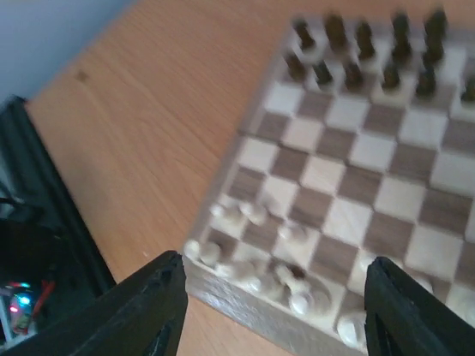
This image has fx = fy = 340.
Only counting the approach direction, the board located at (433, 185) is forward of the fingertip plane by 134 millimeters.
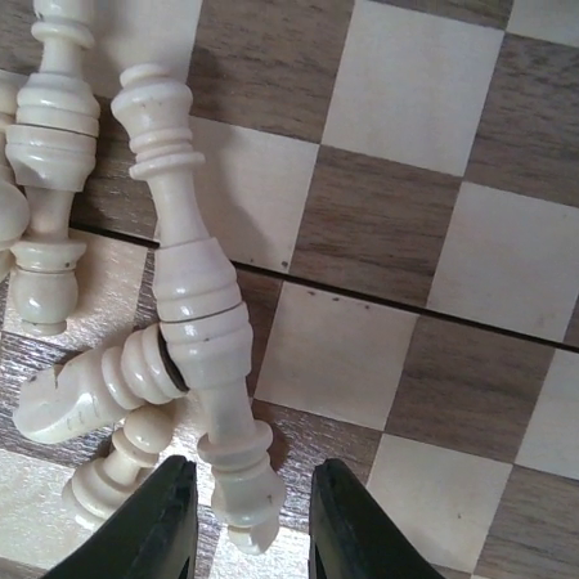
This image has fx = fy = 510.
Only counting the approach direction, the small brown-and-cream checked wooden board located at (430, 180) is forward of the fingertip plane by 37 millimeters.
